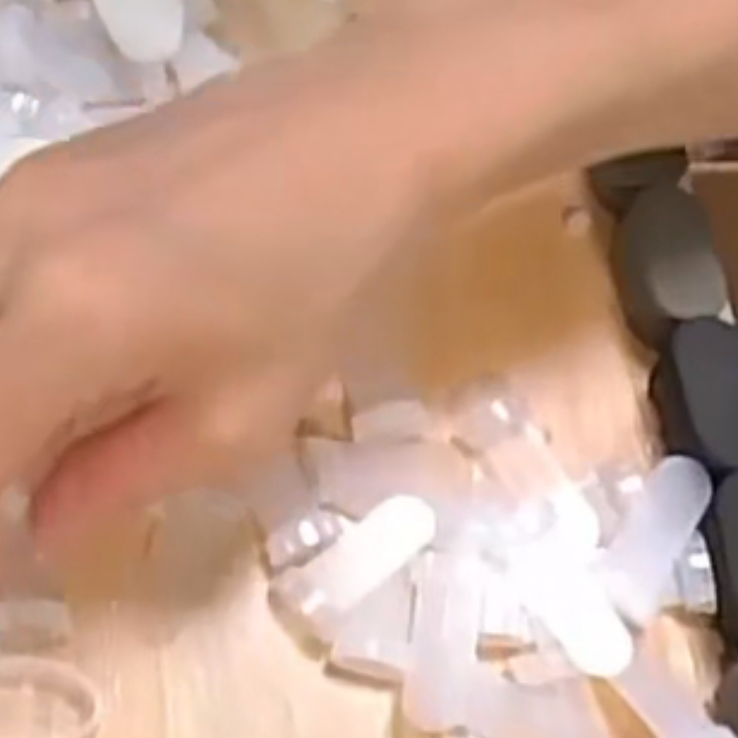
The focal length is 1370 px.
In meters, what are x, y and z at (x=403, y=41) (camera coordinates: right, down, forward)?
(0.007, -0.067, 0.279)

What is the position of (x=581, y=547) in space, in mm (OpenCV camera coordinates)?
(47, 40, 326)

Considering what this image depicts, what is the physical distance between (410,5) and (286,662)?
5.63 inches

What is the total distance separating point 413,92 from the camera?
275mm

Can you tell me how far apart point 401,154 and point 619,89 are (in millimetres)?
49

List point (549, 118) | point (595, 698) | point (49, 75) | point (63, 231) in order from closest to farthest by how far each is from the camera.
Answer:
1. point (63, 231)
2. point (549, 118)
3. point (595, 698)
4. point (49, 75)

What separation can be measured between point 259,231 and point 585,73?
76 mm

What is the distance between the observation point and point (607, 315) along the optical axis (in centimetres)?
36.3

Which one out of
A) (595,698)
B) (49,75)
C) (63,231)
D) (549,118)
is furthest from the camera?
(49,75)

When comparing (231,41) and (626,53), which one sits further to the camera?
(231,41)

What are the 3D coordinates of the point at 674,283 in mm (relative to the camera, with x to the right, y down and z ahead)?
(72, -21, 339)

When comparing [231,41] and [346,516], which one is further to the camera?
[231,41]

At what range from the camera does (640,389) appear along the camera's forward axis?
34.9 cm

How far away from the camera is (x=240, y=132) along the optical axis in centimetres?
26.3

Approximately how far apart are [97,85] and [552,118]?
0.442ft

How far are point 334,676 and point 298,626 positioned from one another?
0.043ft

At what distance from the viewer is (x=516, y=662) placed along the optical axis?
31.0 centimetres

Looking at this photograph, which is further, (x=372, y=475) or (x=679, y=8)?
(x=372, y=475)

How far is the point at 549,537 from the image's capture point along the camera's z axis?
1.067ft

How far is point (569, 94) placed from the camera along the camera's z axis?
28.0cm

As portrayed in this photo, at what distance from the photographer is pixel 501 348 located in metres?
0.350

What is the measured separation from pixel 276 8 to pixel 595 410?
0.142 metres

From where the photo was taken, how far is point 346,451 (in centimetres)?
32.6
